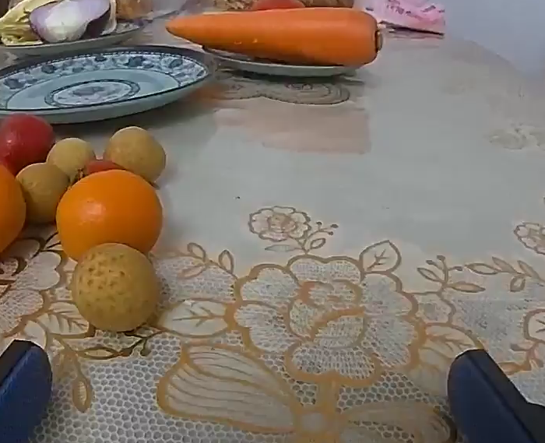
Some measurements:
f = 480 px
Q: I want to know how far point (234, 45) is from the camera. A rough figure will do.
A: 14 inches
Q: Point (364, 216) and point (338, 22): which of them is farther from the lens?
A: point (338, 22)
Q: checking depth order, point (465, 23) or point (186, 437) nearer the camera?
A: point (186, 437)
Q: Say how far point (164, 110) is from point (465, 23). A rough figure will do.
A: 49 inches
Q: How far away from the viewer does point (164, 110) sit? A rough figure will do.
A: 12 inches
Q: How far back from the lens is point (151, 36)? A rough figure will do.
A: 21 inches
